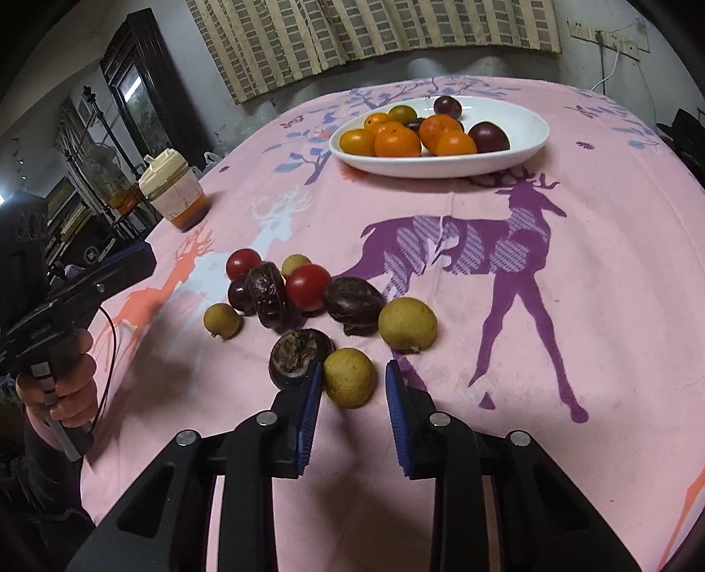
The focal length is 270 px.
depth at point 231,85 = 89 centimeters
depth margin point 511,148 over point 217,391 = 6 centimeters
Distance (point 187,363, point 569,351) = 25 centimeters
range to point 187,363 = 18 centimeters
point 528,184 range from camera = 18 centimeters
